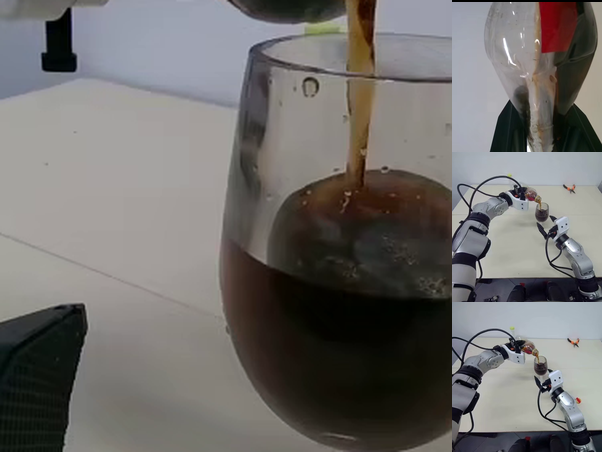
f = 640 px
Question: Quick one: depth of the dark drink @ [358, 87]? [m] Roughly is fine. Digits only.
Answer: 0.12

Question: Camera-to-surface at [153, 324] range? [m] Roughly is fine. Digits only.
Answer: 0.34

Question: For this image, determine the depth of the surface at [239, 316]. [m] Roughly is fine. Digits only.
Answer: 0.14

Question: Depth reading at the surface at [339, 393]? [m] Roughly is fine. Digits only.
Answer: 0.13

Question: Is the surface at [231, 235] less than 0.3m away from where the picture was taken? (Y/N)
Answer: Y

Question: Give me the range from the camera to the surface at [319, 316]. [m] Roughly is fine. Digits only.
Answer: 0.13

Question: What depth does the camera see the surface at [72, 374] at? [m] Roughly is fine. Digits only.
Answer: 0.10

Question: What's the camera's distance to the surface at [50, 376]? [m] Roughly is fine. Digits only.
Answer: 0.08

